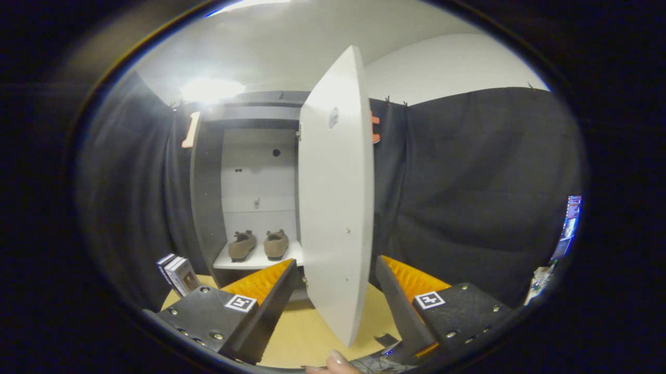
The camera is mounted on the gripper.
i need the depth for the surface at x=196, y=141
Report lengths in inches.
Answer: 13.3 in.
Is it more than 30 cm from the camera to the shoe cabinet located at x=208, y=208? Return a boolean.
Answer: True
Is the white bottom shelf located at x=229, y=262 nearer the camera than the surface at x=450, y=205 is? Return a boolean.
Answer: True
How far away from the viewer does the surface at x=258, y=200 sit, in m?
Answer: 0.712 m.
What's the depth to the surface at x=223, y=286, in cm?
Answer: 45.0 cm.
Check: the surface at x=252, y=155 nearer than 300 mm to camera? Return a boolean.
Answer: False
